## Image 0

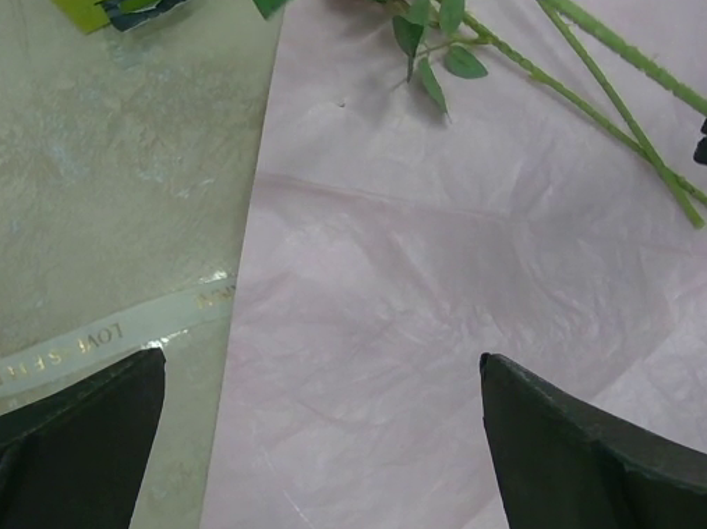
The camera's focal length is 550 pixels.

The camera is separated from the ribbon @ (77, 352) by 13.4 inches.
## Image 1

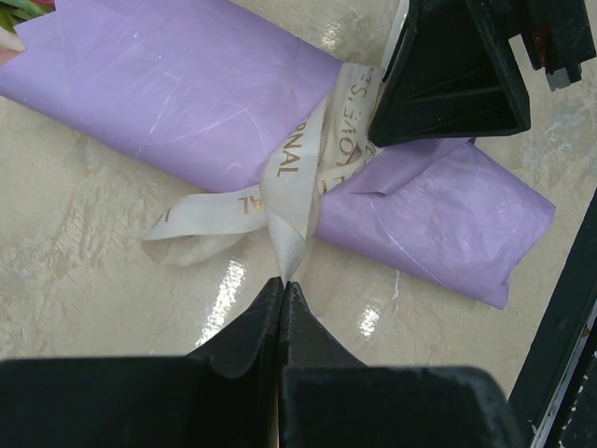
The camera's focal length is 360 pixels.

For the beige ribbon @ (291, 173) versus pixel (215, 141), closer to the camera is the beige ribbon @ (291, 173).
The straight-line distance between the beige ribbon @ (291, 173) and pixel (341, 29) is 5.7 inches.
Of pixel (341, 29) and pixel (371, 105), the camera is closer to pixel (371, 105).
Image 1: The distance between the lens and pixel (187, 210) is 8.2 inches.
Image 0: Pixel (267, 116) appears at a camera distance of 13.9 inches.
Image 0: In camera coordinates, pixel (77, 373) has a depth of 13.4 inches.
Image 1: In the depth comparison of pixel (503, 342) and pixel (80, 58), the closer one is pixel (80, 58).
